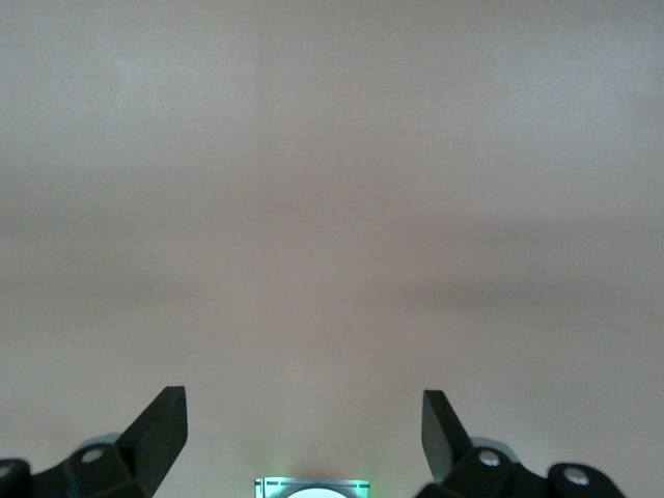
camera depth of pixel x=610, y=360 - 0.610 metres
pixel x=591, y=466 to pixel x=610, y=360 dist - 0.199 metres
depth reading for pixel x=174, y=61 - 0.492 metres
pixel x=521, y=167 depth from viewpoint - 0.529 metres
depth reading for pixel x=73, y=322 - 0.594 metres
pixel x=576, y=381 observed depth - 0.620 metres
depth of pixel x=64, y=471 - 0.100 metres
